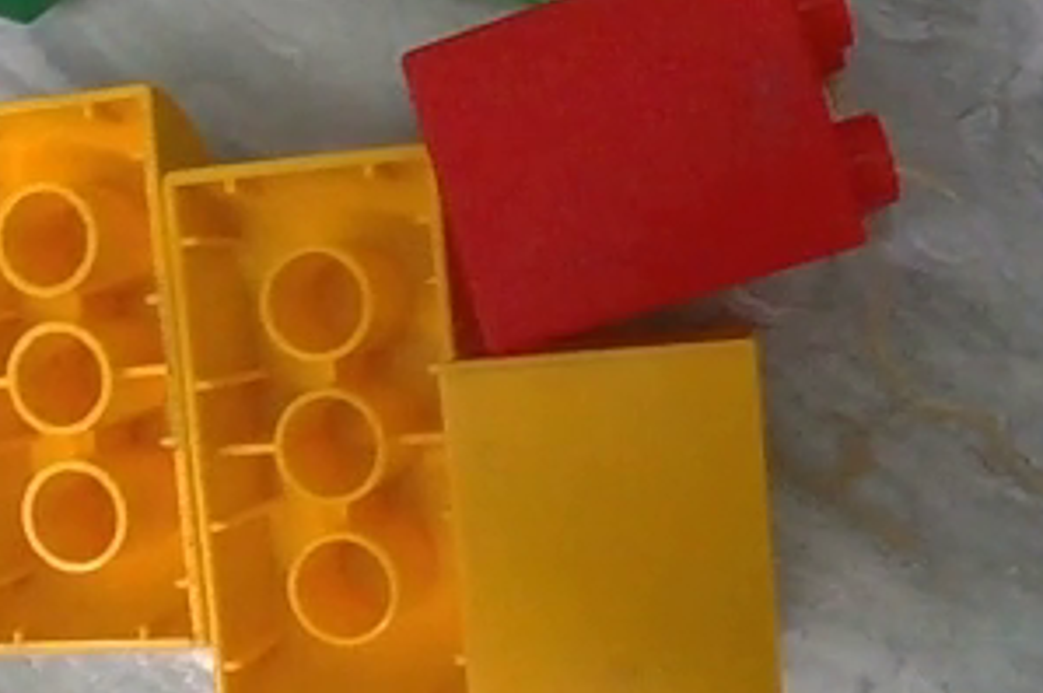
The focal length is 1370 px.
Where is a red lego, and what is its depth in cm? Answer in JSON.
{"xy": [638, 141], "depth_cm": 13.2}
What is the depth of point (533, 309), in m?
0.135
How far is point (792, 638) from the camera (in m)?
0.164
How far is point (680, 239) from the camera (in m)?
0.132
